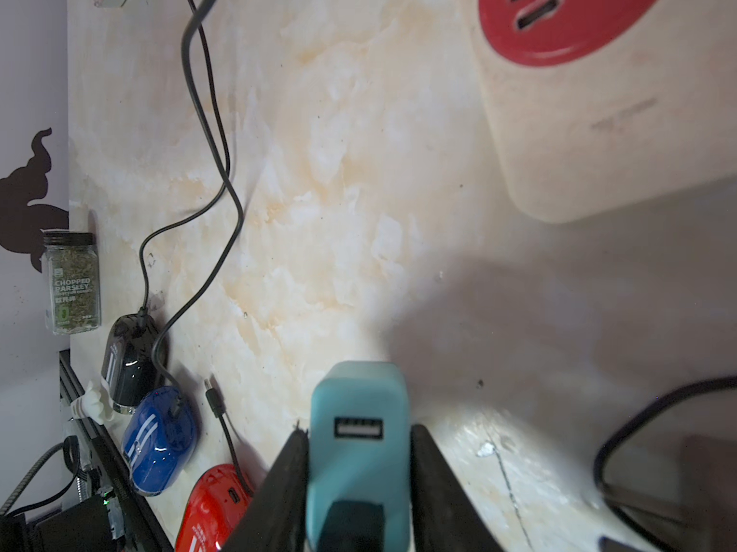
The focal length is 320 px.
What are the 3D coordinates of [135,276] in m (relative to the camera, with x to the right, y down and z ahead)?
(-0.222, 0.001, 0.303)

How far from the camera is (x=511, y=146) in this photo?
7.8cm

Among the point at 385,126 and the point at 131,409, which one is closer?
the point at 385,126

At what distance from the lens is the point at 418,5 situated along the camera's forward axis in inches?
4.64

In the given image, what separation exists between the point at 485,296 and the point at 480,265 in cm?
1.0

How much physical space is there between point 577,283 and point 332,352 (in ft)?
0.34

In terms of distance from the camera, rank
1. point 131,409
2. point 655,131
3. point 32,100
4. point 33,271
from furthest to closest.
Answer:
point 33,271, point 32,100, point 131,409, point 655,131

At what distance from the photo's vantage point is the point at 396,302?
0.13 meters

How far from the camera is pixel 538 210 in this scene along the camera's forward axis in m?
0.08

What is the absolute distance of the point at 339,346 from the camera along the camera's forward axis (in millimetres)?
154

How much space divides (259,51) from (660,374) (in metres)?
0.21

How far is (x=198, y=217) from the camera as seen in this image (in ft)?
0.73

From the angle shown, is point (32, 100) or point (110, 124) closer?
point (110, 124)

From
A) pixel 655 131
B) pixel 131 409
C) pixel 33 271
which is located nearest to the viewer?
pixel 655 131

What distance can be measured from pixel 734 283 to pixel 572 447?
2.23 inches

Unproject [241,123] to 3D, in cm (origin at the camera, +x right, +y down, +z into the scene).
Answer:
(-7.6, -8.5, 18.7)

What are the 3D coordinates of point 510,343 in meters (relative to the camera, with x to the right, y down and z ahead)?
(0.046, 0.020, 0.109)

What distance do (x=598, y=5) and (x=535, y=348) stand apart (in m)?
0.08

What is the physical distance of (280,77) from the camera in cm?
16.4

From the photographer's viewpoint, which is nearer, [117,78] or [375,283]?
[375,283]

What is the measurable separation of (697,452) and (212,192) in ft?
0.80

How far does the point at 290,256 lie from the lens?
0.17 m

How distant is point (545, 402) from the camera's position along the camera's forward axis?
10.4cm
